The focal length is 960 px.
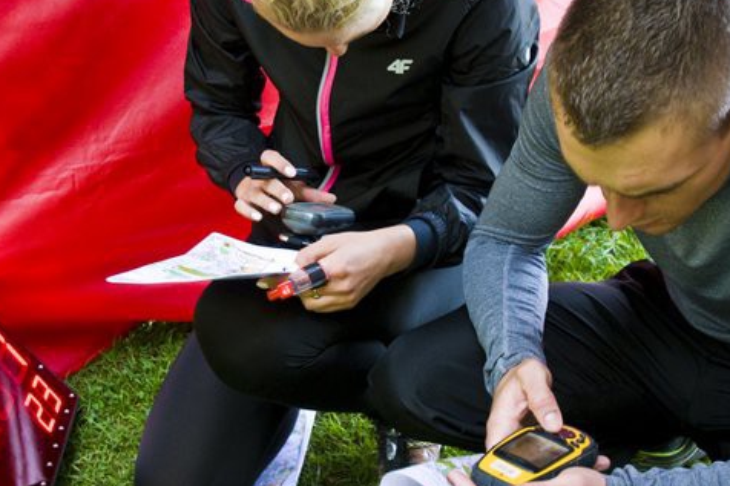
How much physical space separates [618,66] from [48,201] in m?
1.46

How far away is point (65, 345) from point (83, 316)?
0.10m

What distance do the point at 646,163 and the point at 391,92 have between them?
69 centimetres

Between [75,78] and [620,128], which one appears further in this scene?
[75,78]

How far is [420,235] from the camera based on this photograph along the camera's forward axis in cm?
174

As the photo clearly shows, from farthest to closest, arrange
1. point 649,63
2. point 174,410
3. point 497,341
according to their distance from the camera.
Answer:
point 174,410
point 497,341
point 649,63

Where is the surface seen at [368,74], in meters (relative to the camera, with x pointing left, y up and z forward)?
(-0.01, 0.30, 1.72)

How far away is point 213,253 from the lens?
173 cm

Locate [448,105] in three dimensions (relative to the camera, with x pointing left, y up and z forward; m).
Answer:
(-0.15, 0.25, 1.73)

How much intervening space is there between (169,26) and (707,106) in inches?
54.4

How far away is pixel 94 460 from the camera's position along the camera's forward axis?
6.62 feet

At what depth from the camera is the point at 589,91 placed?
111 cm

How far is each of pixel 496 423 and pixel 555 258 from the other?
51.3 inches

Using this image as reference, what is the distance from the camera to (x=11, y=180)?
2113 mm

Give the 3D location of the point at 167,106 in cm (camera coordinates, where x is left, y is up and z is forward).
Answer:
(45, 31, 220)

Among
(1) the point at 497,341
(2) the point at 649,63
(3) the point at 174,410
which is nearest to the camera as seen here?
(2) the point at 649,63

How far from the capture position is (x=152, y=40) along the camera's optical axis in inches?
84.5

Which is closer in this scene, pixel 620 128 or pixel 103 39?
pixel 620 128

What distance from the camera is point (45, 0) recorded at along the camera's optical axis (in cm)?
200

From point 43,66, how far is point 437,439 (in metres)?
1.16

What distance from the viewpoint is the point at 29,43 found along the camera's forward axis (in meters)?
2.02

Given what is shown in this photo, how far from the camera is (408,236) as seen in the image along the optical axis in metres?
1.72

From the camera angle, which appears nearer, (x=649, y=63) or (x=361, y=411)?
(x=649, y=63)
